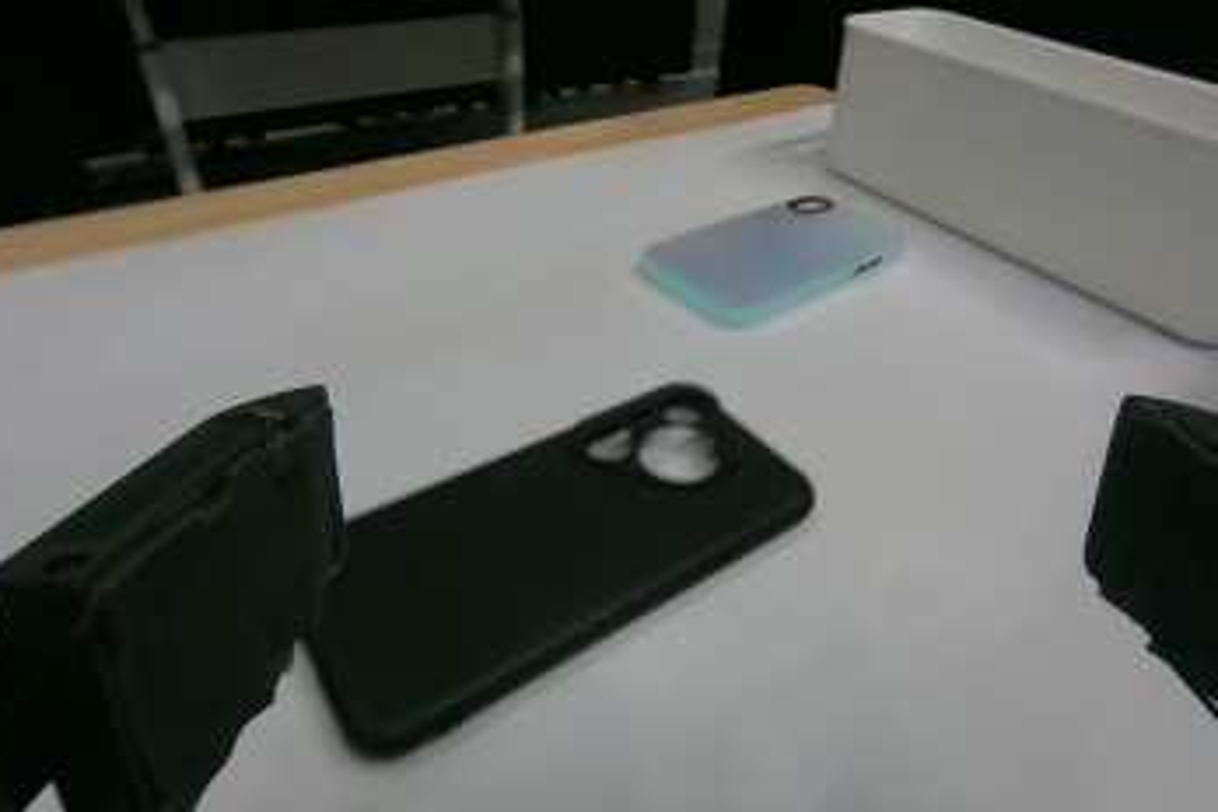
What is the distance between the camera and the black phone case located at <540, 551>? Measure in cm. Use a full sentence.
In camera coordinates, the black phone case located at <540, 551> has a depth of 22.9 cm.
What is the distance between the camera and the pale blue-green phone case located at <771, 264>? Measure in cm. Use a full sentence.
In camera coordinates, the pale blue-green phone case located at <771, 264> has a depth of 38.4 cm.
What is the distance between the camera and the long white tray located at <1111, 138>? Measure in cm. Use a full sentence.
In camera coordinates, the long white tray located at <1111, 138> has a depth of 36.2 cm.
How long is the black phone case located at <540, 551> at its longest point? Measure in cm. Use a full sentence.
The longest visible dimension of the black phone case located at <540, 551> is 15.9 cm.
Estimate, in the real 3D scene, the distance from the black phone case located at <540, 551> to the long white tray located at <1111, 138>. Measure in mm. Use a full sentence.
The 3D distance between the black phone case located at <540, 551> and the long white tray located at <1111, 138> comes to 336 mm.
